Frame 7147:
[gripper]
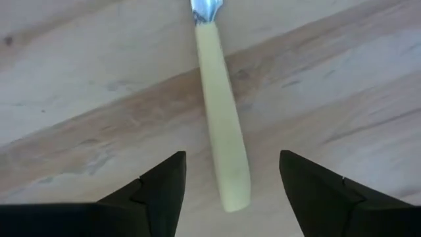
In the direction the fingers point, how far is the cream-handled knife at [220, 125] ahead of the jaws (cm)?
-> 0.8 cm
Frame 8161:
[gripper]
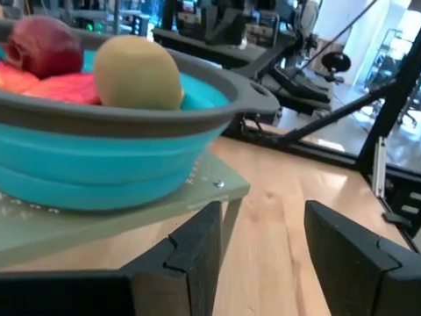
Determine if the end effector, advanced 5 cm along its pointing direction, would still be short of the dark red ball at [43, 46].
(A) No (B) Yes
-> (B)
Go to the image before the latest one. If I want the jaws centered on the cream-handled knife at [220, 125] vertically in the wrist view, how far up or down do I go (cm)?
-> up 1.5 cm
